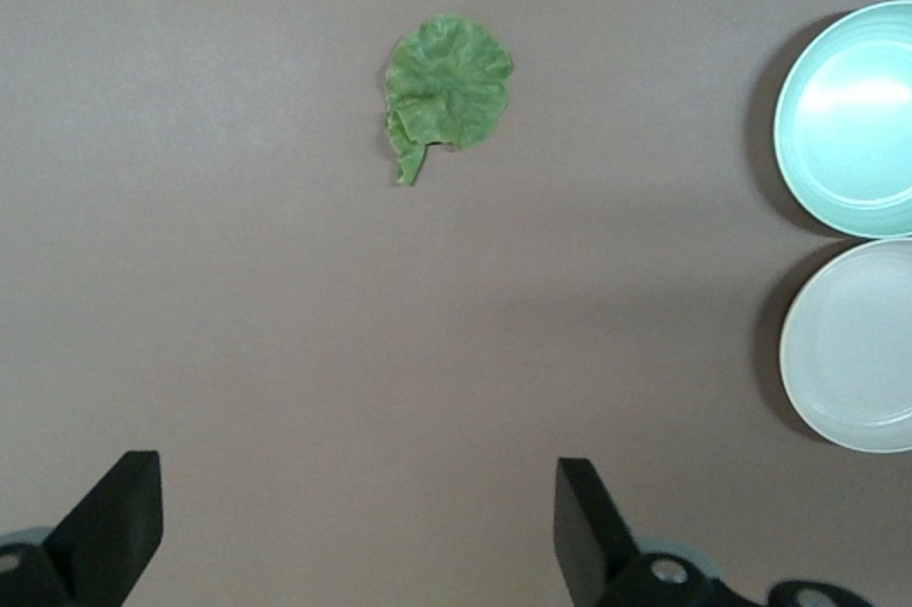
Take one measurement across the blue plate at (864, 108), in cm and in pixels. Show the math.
Physical size: about 19.0 cm
Edge pixels: (861, 11), (861, 236)
Apparent size = 236 - 11 = 225 px
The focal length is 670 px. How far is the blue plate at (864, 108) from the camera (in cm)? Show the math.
Distance from the camera = focal length * physical size / apparent size = 670 * 19.0 / 225 = 56.6 cm
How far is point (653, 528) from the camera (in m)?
0.642
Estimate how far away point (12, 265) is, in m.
0.616
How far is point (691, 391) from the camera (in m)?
0.623
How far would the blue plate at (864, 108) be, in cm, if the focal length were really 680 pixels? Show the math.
Distance from the camera = focal length * physical size / apparent size = 680 * 19.0 / 225 = 57.4 cm
